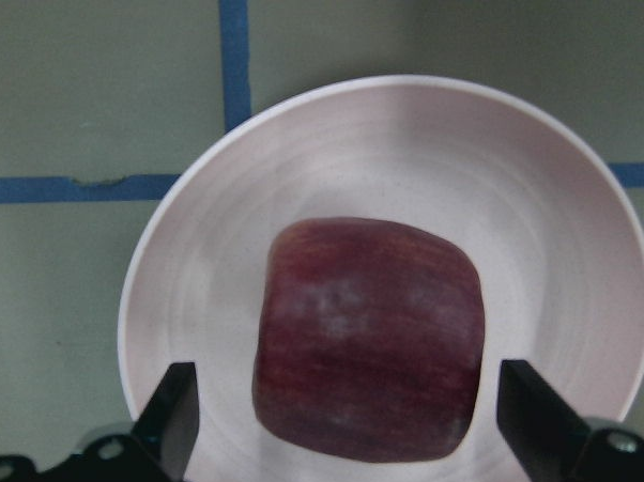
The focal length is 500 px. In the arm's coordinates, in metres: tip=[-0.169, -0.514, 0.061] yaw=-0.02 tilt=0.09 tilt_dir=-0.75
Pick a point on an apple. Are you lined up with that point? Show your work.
Apple: at (371, 325)
Where the gripper would land: (346, 376)
Error right in the image ≈ 0.003 m
Error up in the image ≈ 0.029 m
Image right, in the arm's axes = (cos(yaw), sin(yaw)) = (cos(-0.02), sin(-0.02)) = (1.000, -0.020)
Image up, in the arm's axes = (-sin(yaw), cos(yaw)) = (0.020, 1.000)
Move = error right × image right + error up × image up = 0.003 × (1.000, -0.020) + 0.029 × (0.020, 1.000) = (0.004, 0.029) m
Target = tip + move = (-0.169, -0.514) + (0.004, 0.029) = (-0.165, -0.485) m
Length of the move = √(0.004² + 0.029²) = 0.029 m
Lined up (within 0.02 m)? 0.029 ≥ 0.02, so no
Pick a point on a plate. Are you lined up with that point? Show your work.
Plate: at (447, 157)
Where the gripper would land: (346, 376)
Error right in the image ≈ 0.041 m
Error up in the image ≈ 0.065 m
Image right, in the arm's axes = (cos(yaw), sin(yaw)) = (cos(-0.02), sin(-0.02)) = (1.000, -0.020)
Image up, in the arm's axes = (-sin(yaw), cos(yaw)) = (0.020, 1.000)
Move = error right × image right + error up × image up = 0.041 × (1.000, -0.020) + 0.065 × (0.020, 1.000) = (0.042, 0.064) m
Target = tip + move = (-0.169, -0.514) + (0.042, 0.064) = (-0.127, -0.450) m
Length of the move = √(0.042² + 0.064²) = 0.077 m
Lined up (within 0.02 m)? 0.077 ≥ 0.02, so no
